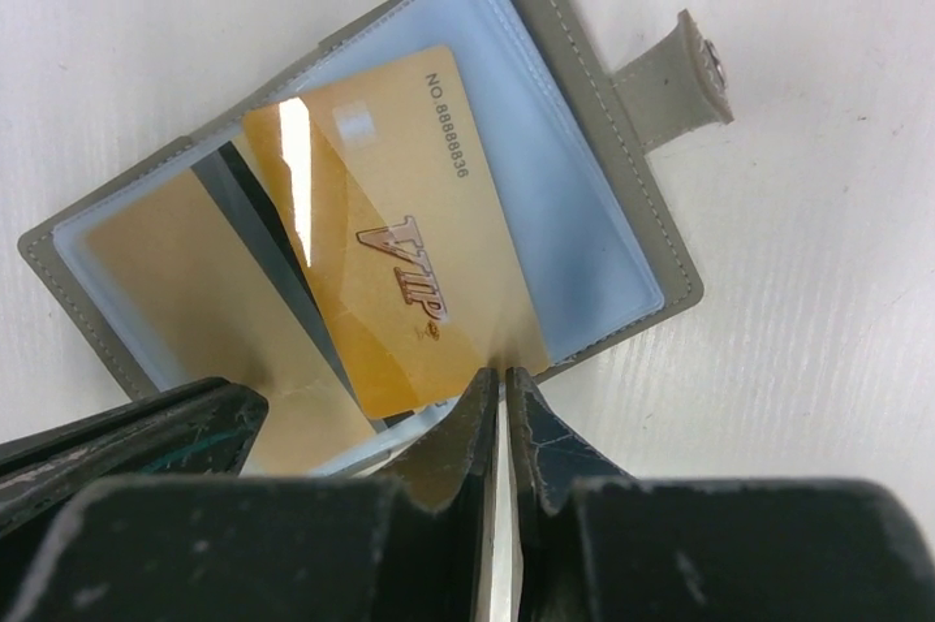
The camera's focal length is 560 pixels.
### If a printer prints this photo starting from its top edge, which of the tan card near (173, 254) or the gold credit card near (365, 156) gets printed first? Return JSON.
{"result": "the gold credit card"}

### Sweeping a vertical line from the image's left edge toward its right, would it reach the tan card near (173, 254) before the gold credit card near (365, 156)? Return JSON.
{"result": "yes"}

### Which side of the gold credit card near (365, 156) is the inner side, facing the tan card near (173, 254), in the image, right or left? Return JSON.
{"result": "left"}

